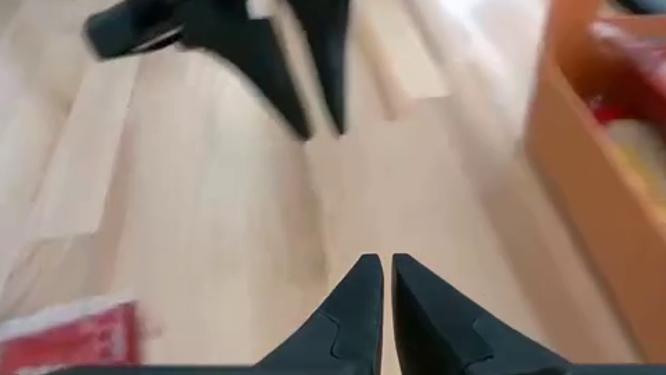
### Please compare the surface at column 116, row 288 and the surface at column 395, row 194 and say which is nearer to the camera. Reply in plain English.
The surface at column 116, row 288 is closest.

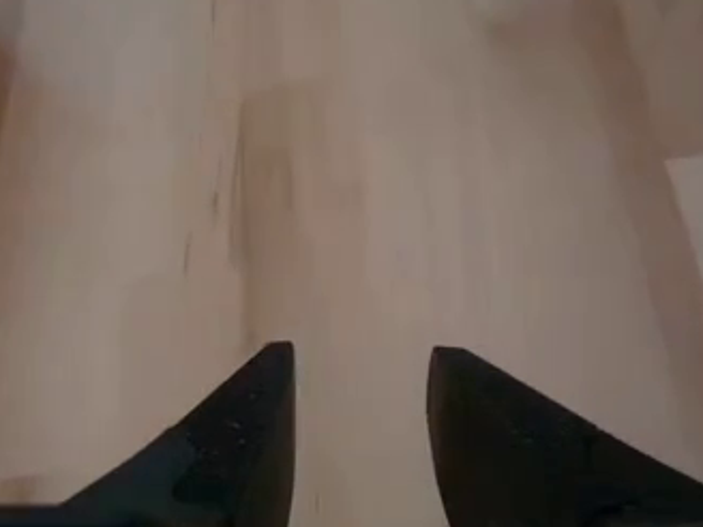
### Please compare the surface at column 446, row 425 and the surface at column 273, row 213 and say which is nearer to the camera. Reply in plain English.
The surface at column 446, row 425 is closest.

